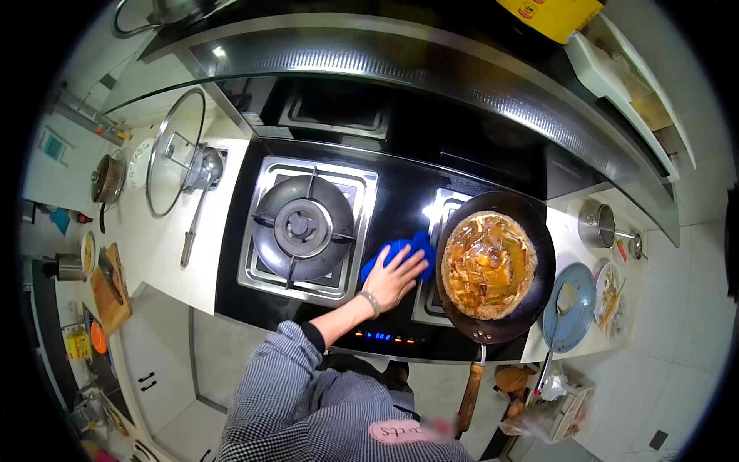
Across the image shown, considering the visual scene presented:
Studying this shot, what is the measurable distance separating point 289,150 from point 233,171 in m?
0.17

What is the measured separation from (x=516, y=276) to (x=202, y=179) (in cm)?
86.8

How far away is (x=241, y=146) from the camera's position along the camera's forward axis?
21.16 inches

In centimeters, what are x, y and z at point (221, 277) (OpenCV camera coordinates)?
(-42.2, 8.9, 51.6)

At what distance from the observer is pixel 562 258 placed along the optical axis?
1.947 feet

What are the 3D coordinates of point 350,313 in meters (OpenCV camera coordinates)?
(-0.062, 0.137, 0.446)

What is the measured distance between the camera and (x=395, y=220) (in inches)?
22.28

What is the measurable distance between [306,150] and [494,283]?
568 mm

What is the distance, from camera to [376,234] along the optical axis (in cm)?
55.8

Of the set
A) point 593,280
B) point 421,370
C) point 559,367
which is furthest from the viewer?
point 421,370

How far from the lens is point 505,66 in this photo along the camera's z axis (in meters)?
0.14

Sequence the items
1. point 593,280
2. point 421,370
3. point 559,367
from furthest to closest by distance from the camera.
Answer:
1. point 421,370
2. point 559,367
3. point 593,280

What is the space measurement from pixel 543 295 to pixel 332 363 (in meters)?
0.60

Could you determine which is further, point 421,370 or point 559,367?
point 421,370

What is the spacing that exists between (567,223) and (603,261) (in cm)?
25.1

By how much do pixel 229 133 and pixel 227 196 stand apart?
0.689 feet

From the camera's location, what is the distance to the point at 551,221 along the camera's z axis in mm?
608

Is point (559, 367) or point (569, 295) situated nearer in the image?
point (569, 295)

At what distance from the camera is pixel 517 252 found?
0.51 m

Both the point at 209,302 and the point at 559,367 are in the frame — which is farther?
the point at 559,367

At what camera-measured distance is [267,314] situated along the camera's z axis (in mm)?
536

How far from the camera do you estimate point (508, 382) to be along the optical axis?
1185 mm

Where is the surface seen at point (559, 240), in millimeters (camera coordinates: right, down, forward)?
(573, -10, 610)
